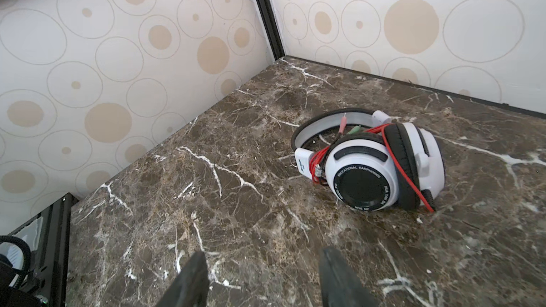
Operator: What forward advance puts the fingertips level with the earcup at (398, 139)? Round it.
Robot: Around 18cm.
Operator: How far must you still advance to be level with the white headphones at (381, 166)? Round it.
Robot: Around 17cm.
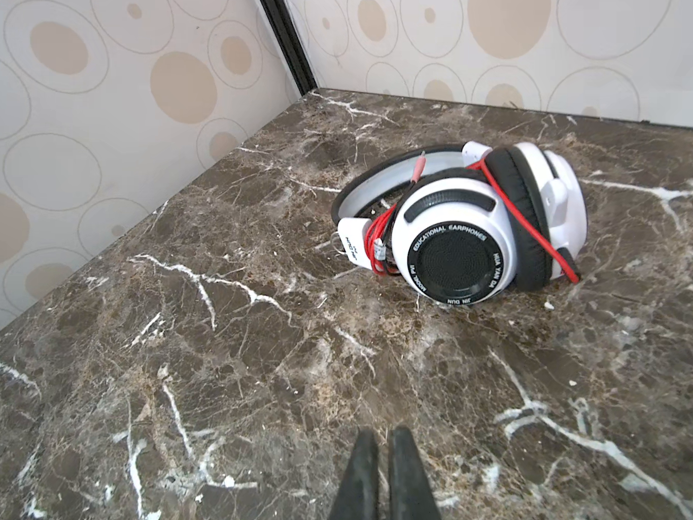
Operator: What forward advance puts the fingertips level with the earcup at (507, 164)? Round it.
Robot: Around 17cm.
Operator: How far must you still advance to be level with the white headphones at (483, 226)? Round it.
Robot: Around 15cm.
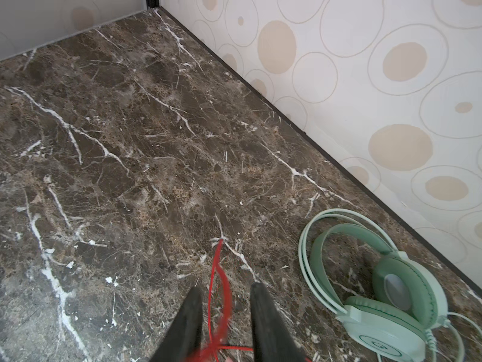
Operator: What forward advance puts the fingertips level with the whole green headset at (391, 323)? Round it.
Robot: Around 10cm.
